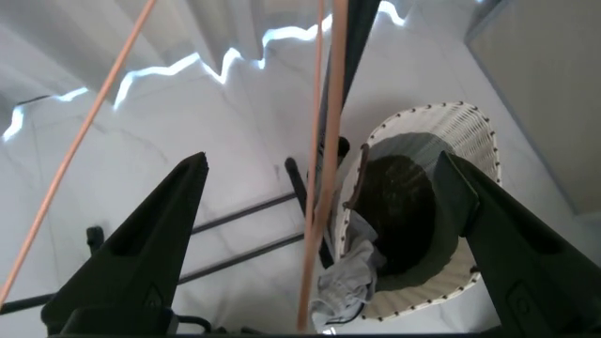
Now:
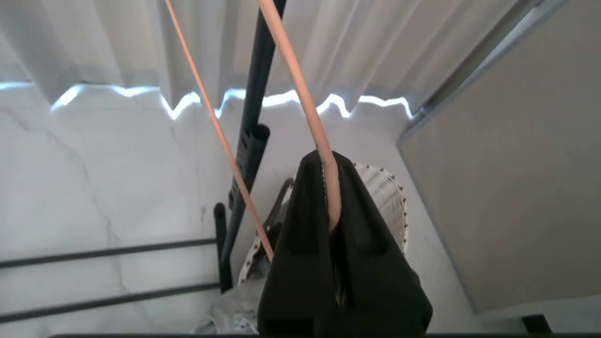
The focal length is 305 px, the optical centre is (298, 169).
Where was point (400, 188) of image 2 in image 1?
[485, 119]
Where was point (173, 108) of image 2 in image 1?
[219, 72]
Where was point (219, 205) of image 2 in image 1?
[289, 159]
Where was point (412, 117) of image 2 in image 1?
[481, 1]
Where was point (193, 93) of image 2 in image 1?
[232, 49]
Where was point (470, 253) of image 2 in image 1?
[569, 154]
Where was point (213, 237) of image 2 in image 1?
[292, 191]
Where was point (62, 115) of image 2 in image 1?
[124, 109]
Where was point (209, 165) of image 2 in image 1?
[270, 122]
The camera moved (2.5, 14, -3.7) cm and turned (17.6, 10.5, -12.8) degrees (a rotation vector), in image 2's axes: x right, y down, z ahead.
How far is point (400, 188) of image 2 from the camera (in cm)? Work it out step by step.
Match in image 1: (485, 119)
Lens distortion: small
Without the rotation = (485, 119) rotated by (-17.6, -10.5, 12.8) degrees = (413, 247)
Shift in y = 247 - 188 = 59 px
Pixels from centre = 247 - 169 = 78 px
Depth = (focal length * move down - pixels from centre * move ahead) / shift = (305 * 14 - 78 * (-3.7)) / 59 = (4270 - (-288.6)) / 59 = 4558.6 / 59 = 77.3 cm
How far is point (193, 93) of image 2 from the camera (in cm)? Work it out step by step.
Match in image 1: (232, 49)
Lens distortion: small
Without the rotation = (232, 49) rotated by (-17.6, -10.5, 12.8) degrees = (196, 127)
Shift in y = 127 - 93 = 34 px
Pixels from centre = 127 - 169 = -42 px
Depth = (focal length * move down - pixels from centre * move ahead) / shift = (305 * 14 - (-42) * (-3.7)) / 34 = (4270 - 155.4) / 34 = 4114.6 / 34 = 121.0 cm
